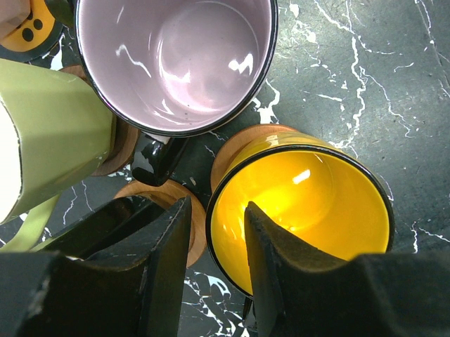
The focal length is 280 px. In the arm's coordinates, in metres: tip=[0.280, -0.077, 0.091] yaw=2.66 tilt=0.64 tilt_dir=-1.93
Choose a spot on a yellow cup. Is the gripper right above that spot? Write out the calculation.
Yellow cup: at (311, 187)
Going straight down, the gripper lands at: (216, 205)
Error right in the picture ≈ 0.064 m
Error up in the picture ≈ -0.006 m (measured parallel to the ground, though from here the point appears above the landing spot)
Picture right, in the arm's axes = (cos(yaw), sin(yaw)) = (cos(2.66), sin(2.66)) = (-0.886, 0.463)
Picture up, in the arm's axes = (-sin(yaw), cos(yaw)) = (-0.463, -0.886)
Move = error right * picture right + error up * picture up = 0.064 * (-0.886, 0.463) + (-0.006) * (-0.463, -0.886) = (-0.054, 0.035) m
Target = tip + move = (0.280, -0.077) + (-0.054, 0.035) = (0.226, -0.042) m
Length of the move = sqrt((-0.054)^2 + 0.035^2) = 0.064 m
Lined up (within 0.02 m)? 0.064 >= 0.02, so no
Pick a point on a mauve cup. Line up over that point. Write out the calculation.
Mauve cup: at (177, 66)
Going straight down, the gripper lands at: (216, 205)
Error right in the picture ≈ -0.036 m
Error up in the picture ≈ 0.080 m
Picture right, in the arm's axes = (cos(yaw), sin(yaw)) = (cos(2.66), sin(2.66)) = (-0.886, 0.463)
Picture up, in the arm's axes = (-sin(yaw), cos(yaw)) = (-0.463, -0.886)
Move = error right * picture right + error up * picture up = -0.036 * (-0.886, 0.463) + 0.080 * (-0.463, -0.886) = (-0.005, -0.088) m
Target = tip + move = (0.280, -0.077) + (-0.005, -0.088) = (0.275, -0.165) m
Length of the move = sqrt((-0.005)^2 + (-0.088)^2) = 0.088 m
Lined up to begin with (within 0.02 m)? 0.088 >= 0.02, so no
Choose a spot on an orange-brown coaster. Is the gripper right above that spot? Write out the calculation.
Orange-brown coaster: at (164, 196)
Going straight down, the gripper lands at: (216, 205)
Error right in the picture ≈ -0.051 m
Error up in the picture ≈ -0.020 m (measured parallel to the ground, though from here the point appears above the landing spot)
Picture right, in the arm's axes = (cos(yaw), sin(yaw)) = (cos(2.66), sin(2.66)) = (-0.886, 0.463)
Picture up, in the arm's axes = (-sin(yaw), cos(yaw)) = (-0.463, -0.886)
Move = error right * picture right + error up * picture up = -0.051 * (-0.886, 0.463) + (-0.020) * (-0.463, -0.886) = (0.054, -0.006) m
Target = tip + move = (0.280, -0.077) + (0.054, -0.006) = (0.334, -0.083) m
Length of the move = sqrt(0.054^2 + (-0.006)^2) = 0.054 m
Lined up (within 0.02 m)? 0.054 >= 0.02, so no
